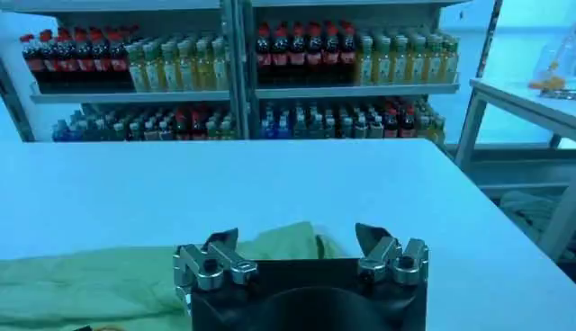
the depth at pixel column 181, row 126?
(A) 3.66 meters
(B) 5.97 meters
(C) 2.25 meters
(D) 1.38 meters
D
